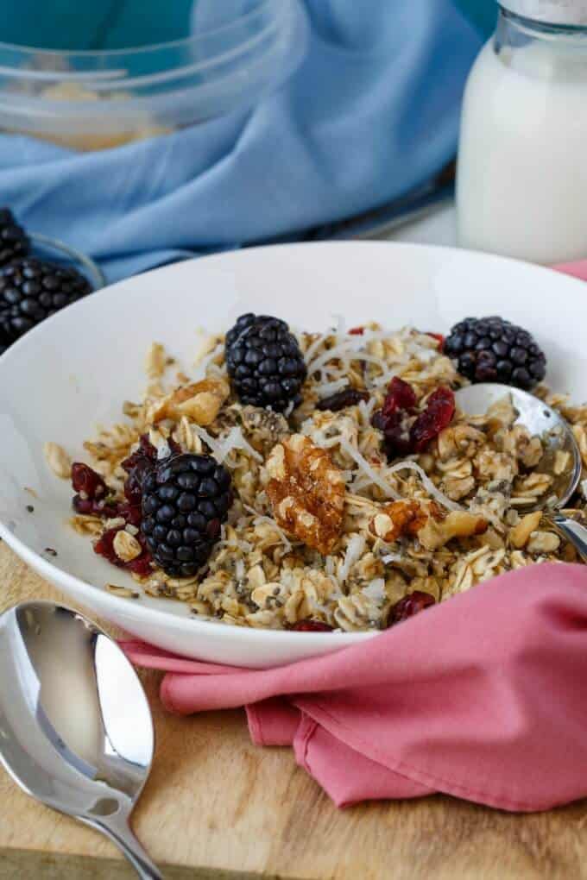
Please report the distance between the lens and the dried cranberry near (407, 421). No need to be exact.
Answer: About 38 centimeters.
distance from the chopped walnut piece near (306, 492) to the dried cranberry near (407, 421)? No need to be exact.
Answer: About 3 centimeters.
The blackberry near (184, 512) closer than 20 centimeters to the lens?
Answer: Nope.
